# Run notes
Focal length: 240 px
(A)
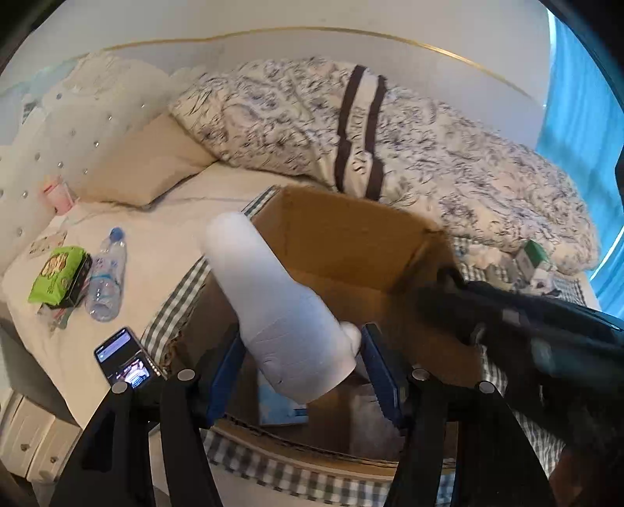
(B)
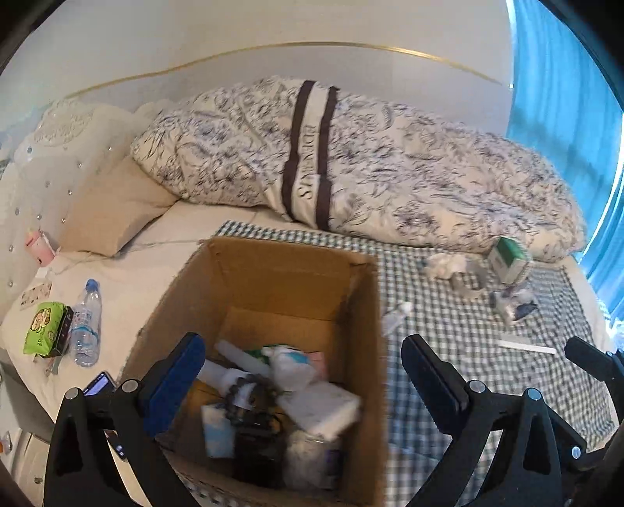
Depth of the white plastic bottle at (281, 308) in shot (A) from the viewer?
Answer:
around 94 mm
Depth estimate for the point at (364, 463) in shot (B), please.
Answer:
around 146 mm
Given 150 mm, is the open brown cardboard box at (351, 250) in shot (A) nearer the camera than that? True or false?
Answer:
false
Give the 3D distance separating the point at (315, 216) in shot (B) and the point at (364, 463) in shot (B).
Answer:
around 487 mm
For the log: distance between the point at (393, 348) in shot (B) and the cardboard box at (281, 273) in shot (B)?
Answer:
around 208 mm
